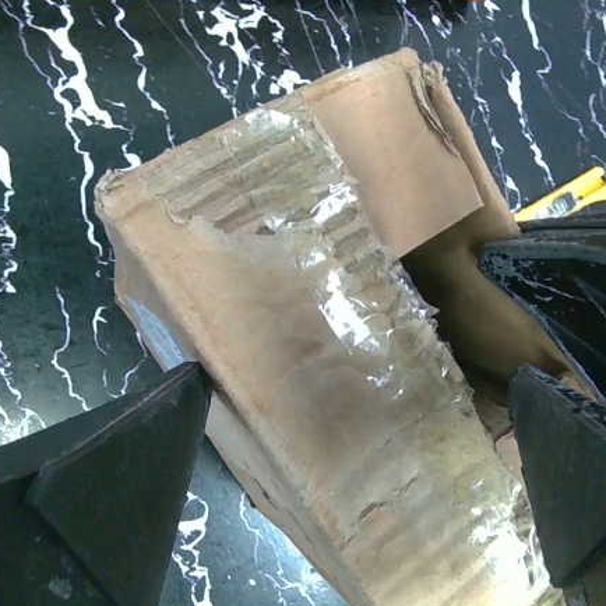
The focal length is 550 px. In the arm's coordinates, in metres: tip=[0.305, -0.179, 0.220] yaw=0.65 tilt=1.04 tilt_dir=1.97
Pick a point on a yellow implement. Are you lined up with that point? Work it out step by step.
Yellow implement: at (599, 185)
Where the gripper would land if lowered vertically: (356, 375)
Gap right in the image ~ 0.307 m
Gap up in the image ~ 0.162 m
Image right, in the arm's axes = (cos(yaw), sin(yaw)) = (cos(0.65), sin(0.65)) = (0.796, 0.605)
Image up, in the arm's axes = (-sin(yaw), cos(yaw)) = (-0.605, 0.796)
Move = gap right * image right + gap up * image up = 0.307 * (0.796, 0.605) + 0.162 * (-0.605, 0.796) = (0.146, 0.315) m
Goal = tip + move = (0.305, -0.179) + (0.146, 0.315) = (0.451, 0.136) m
Distance to move = sqrt(0.146**2 + 0.315**2) = 0.347 m
Lined up (within 0.02 m)? 0.347 >= 0.02, so no
